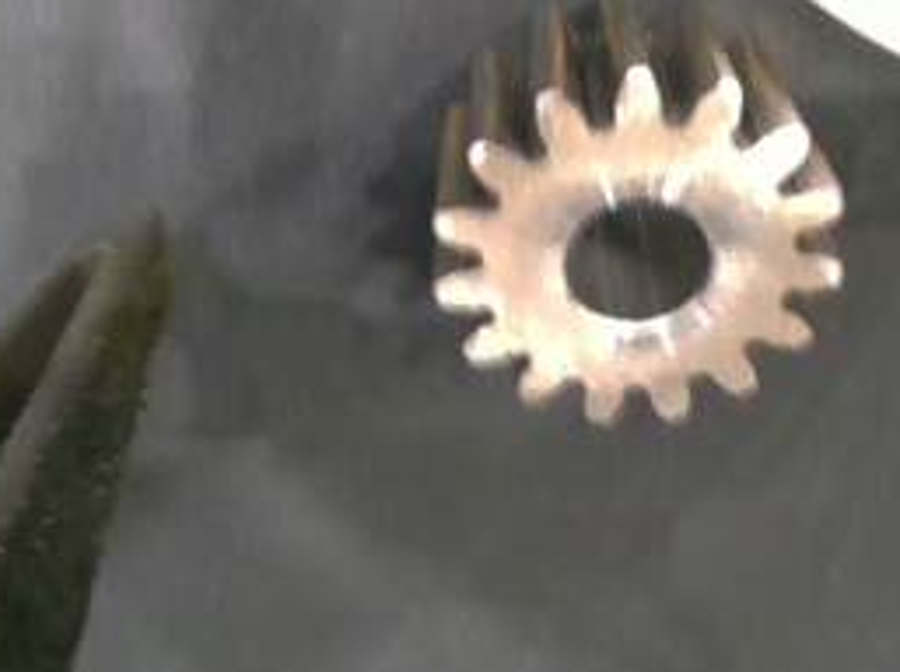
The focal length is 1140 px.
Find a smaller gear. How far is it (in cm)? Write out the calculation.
Position in the image: (590, 197)
Edge pixels: (439, 208), (842, 208)
Apparent size = 842 - 439 = 403 px
Real size: about 3.8 cm
Distance from the camera = focal length * real size / apparent size = 1140 * 3.8 / 403 = 10.7 cm
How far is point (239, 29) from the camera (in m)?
0.129
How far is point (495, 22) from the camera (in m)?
0.128
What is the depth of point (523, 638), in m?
0.185
